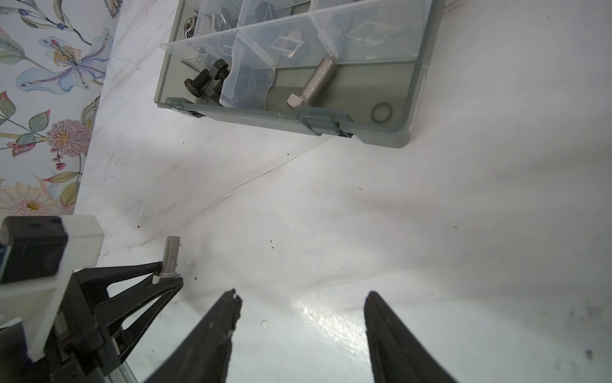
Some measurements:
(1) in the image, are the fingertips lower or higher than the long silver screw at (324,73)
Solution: The fingertips are lower in the image.
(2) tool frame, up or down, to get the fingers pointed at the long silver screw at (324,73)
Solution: It's up in the gripper's frame.
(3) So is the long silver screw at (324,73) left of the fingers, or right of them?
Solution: Pretty sure it's right.
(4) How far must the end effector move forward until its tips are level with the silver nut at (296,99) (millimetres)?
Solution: About 128 millimetres along the axis.
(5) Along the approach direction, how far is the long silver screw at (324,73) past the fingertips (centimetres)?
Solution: Around 13.9 centimetres to go.
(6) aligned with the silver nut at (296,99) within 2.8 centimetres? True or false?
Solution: False.
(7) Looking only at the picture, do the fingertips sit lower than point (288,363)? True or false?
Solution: False.
